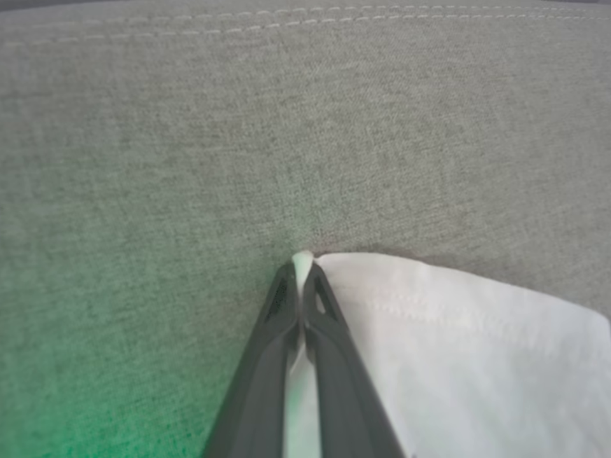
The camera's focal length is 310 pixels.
- Roughly how much farther back than the spot at (172, 243) is the spot at (562, 280), in metres? Answer in JSON.
- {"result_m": 0.040}
- Tell me the distance from the camera to the spot at (316, 230). Use metres. Answer in JSON.
- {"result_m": 0.102}
- what is distance of the spot at (193, 137) to the camera
Use metres. Answer in JSON.
- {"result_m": 0.091}
- What is the distance between the spot at (51, 383) and the spot at (172, 243), measured point to point, in metres? Answer in JSON.
- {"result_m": 0.047}
- What's the distance to the spot at (51, 383) from the camera position, in metres? Answer in JSON.
- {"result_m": 0.080}
